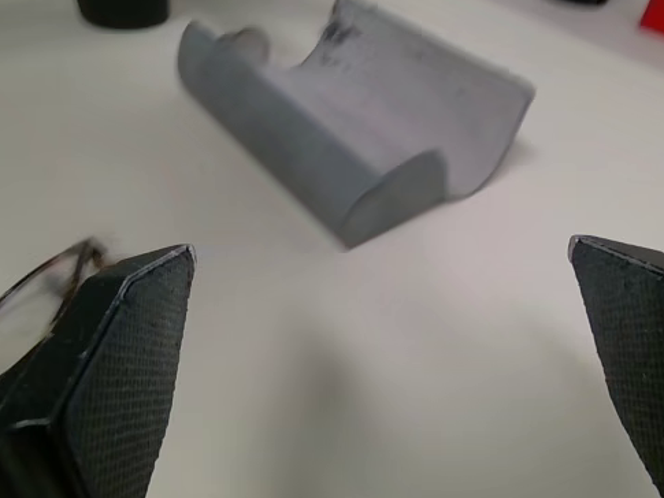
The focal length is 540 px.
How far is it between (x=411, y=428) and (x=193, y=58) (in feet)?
0.697

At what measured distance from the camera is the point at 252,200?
0.231 meters

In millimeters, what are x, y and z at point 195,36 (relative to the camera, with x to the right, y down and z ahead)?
(-70, -109, 272)

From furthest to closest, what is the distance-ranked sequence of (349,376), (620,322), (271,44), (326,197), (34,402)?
(271,44) > (326,197) > (349,376) > (620,322) > (34,402)

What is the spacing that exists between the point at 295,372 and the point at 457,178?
12.9 cm

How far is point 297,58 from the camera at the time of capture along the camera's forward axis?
0.338 m

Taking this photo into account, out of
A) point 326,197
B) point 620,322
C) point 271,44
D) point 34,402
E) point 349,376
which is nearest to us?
point 34,402

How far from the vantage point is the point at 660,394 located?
74 mm

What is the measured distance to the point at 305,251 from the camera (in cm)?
21.0

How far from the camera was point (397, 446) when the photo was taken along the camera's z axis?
0.150 m

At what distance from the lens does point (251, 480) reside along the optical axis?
0.141 meters

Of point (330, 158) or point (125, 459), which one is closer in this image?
point (125, 459)

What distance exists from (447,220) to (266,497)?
13.4 cm

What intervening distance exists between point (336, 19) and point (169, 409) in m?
0.287

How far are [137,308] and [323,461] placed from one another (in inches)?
3.55

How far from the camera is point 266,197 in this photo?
234 millimetres

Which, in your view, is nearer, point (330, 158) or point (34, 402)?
point (34, 402)

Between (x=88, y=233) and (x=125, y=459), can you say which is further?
(x=88, y=233)

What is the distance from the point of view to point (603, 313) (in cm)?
9.0

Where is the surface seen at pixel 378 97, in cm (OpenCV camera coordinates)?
(2.7, -8.6, 30.3)

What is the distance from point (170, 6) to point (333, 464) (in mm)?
359

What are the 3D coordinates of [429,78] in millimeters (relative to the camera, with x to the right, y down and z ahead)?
(51, -89, 278)

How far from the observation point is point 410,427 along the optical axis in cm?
15.4
